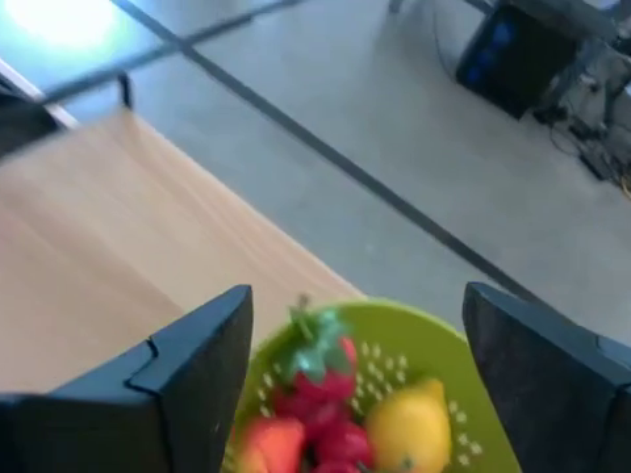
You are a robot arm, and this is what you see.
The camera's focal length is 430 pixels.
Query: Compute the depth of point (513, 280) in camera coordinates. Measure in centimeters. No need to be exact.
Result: around 173 cm
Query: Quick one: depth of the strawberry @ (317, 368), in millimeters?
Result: around 178 mm
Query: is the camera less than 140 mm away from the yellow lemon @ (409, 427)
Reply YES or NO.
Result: NO
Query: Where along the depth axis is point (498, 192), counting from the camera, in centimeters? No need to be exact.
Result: around 203 cm
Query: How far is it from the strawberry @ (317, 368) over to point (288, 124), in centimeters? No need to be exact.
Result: around 182 cm
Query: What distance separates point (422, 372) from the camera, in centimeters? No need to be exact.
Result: around 23 cm
